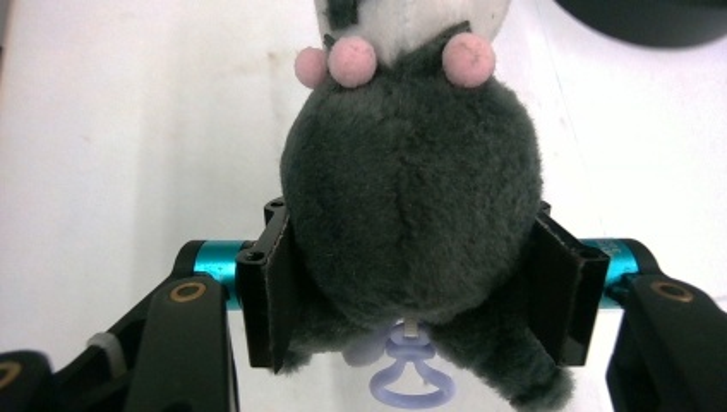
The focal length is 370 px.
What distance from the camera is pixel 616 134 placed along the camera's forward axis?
20.1cm

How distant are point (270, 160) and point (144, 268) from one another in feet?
0.251

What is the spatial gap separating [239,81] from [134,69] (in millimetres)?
57

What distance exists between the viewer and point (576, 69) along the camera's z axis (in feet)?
0.693

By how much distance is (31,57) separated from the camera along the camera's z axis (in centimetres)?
19.8

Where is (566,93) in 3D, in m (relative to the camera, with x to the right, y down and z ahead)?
(0.113, -0.062, 0.207)

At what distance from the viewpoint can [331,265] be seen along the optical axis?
8.1cm

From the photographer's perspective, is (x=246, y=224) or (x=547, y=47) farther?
(x=547, y=47)

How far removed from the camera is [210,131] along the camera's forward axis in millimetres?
190

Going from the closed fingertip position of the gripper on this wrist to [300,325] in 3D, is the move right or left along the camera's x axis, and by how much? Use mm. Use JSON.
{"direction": "left", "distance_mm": 24}

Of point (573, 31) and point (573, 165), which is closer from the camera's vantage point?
point (573, 165)

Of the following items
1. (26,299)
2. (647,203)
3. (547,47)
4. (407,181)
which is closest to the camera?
(407,181)

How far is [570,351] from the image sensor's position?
0.244 ft

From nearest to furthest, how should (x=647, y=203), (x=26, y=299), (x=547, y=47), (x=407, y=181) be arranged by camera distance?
(x=407, y=181) → (x=26, y=299) → (x=647, y=203) → (x=547, y=47)

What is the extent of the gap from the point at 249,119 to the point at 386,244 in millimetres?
144

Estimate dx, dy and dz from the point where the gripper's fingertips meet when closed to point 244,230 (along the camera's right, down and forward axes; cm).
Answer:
(-6.6, 0.6, 6.5)

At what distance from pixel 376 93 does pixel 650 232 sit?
184 millimetres

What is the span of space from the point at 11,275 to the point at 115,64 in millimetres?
115

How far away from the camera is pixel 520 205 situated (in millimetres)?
79

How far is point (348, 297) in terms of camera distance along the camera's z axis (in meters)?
0.082

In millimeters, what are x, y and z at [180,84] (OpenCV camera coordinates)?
(-97, -64, 197)

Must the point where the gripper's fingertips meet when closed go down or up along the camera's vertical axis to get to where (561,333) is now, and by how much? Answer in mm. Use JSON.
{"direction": "down", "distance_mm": 19}

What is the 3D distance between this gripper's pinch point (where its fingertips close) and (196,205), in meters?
0.113

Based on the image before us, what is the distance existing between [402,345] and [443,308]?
0.79 inches

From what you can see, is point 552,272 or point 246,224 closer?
point 552,272

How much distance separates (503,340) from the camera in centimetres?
8.6

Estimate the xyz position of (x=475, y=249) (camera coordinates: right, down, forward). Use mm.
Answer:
(23, 9, 77)
